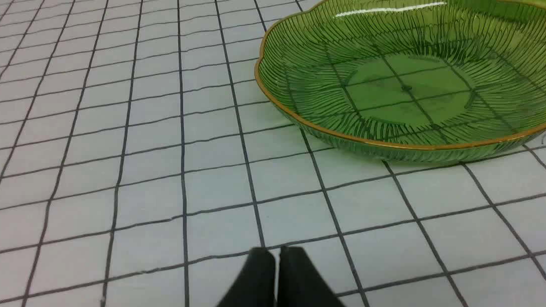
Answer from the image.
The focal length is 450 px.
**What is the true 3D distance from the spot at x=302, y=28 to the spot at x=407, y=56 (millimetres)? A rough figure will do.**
100

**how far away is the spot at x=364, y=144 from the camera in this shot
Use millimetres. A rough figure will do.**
285

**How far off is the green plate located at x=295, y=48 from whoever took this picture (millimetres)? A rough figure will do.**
418

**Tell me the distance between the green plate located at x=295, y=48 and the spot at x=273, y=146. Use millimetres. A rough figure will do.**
119

